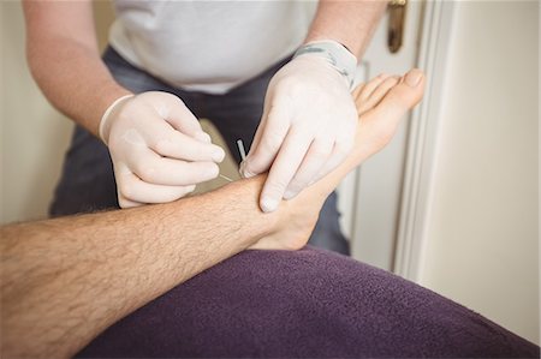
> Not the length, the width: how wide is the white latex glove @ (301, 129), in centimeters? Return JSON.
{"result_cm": 9.8}
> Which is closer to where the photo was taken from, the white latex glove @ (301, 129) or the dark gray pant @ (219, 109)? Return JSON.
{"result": "white latex glove"}
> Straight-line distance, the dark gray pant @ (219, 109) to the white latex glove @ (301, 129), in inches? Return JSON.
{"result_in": 11.1}
